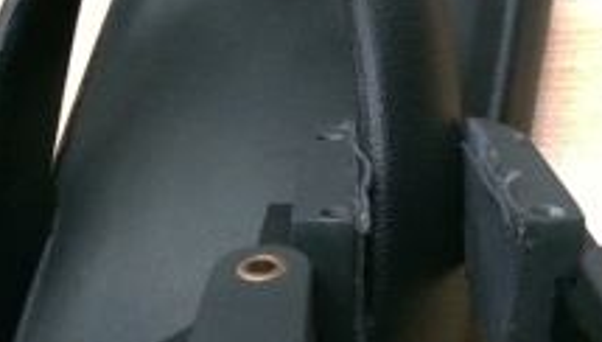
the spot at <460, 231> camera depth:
9.1 centimeters
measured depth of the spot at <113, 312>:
15.1 centimeters
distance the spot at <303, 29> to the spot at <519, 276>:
10.7 centimeters
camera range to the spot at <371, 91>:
8.7 centimeters
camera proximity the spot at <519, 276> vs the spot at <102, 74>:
The spot at <519, 276>
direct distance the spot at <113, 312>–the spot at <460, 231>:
9.4 centimeters
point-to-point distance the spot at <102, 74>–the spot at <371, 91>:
11.9 centimeters
